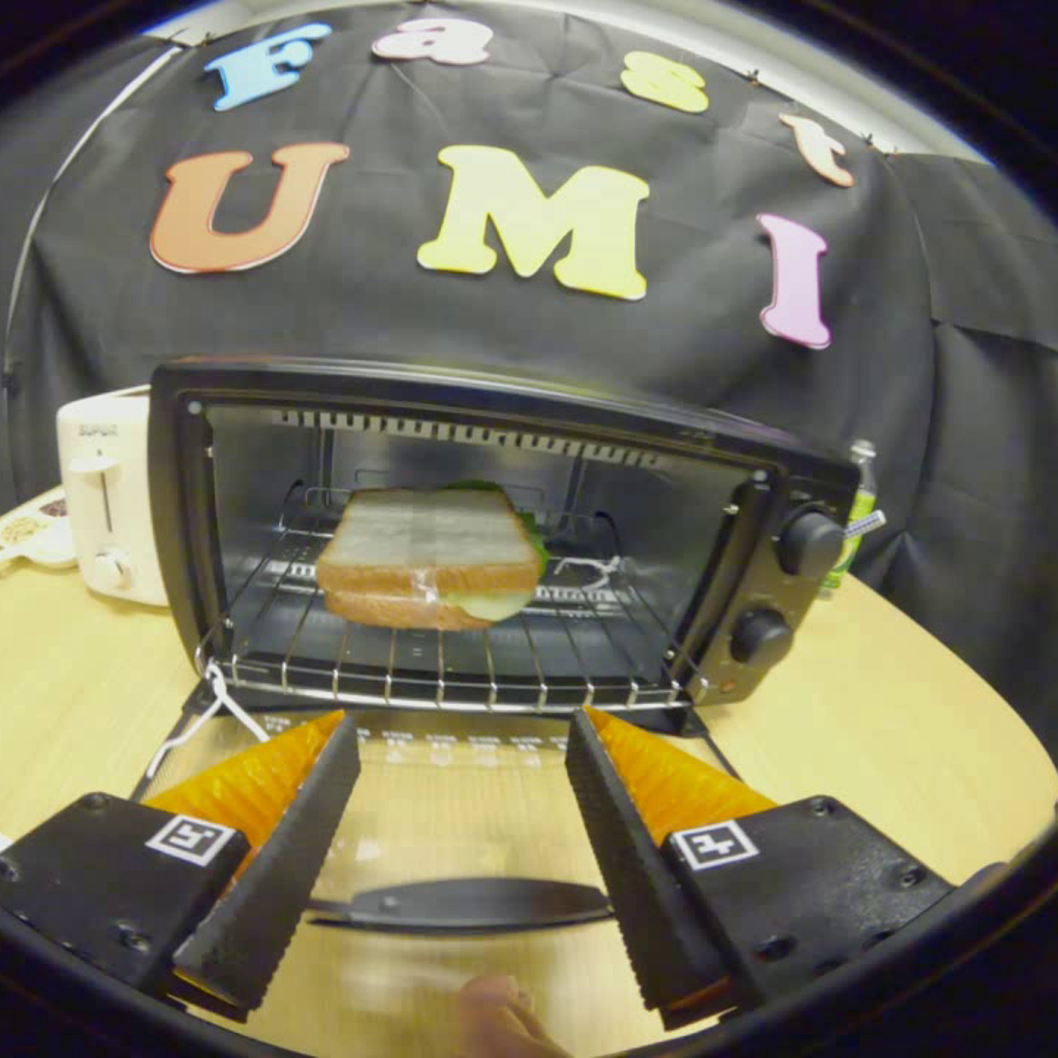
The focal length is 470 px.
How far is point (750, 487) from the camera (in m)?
0.179
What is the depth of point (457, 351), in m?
0.578
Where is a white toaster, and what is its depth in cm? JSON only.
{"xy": [109, 500], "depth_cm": 22.7}
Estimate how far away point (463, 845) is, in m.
0.159
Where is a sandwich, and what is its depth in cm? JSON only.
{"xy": [426, 559], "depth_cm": 19.8}
